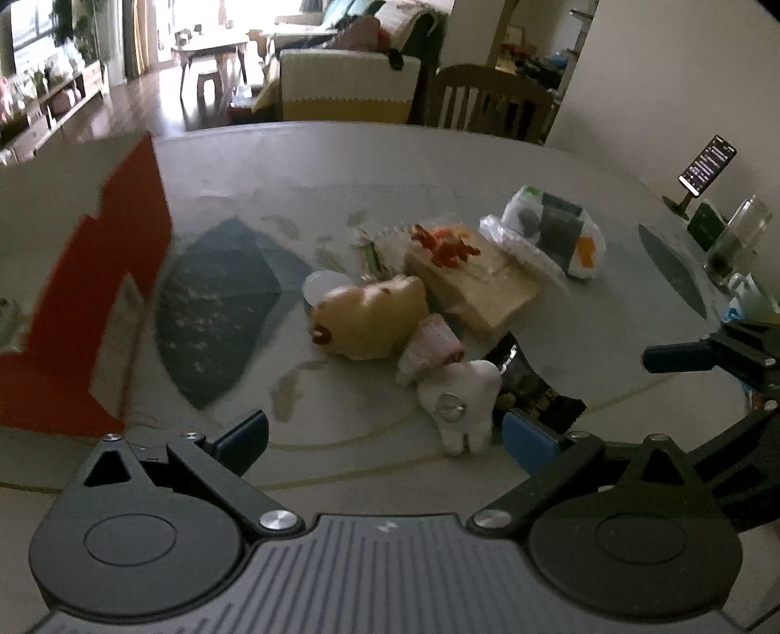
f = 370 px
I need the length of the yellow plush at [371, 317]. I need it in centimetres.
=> 7.1
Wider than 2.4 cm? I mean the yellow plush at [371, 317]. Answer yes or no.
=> yes
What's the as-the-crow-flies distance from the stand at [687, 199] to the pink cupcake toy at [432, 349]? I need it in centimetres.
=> 79.0
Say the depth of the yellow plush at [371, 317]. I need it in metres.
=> 0.220
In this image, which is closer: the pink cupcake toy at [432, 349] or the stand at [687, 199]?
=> pink cupcake toy
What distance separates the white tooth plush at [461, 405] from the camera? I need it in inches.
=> 8.1
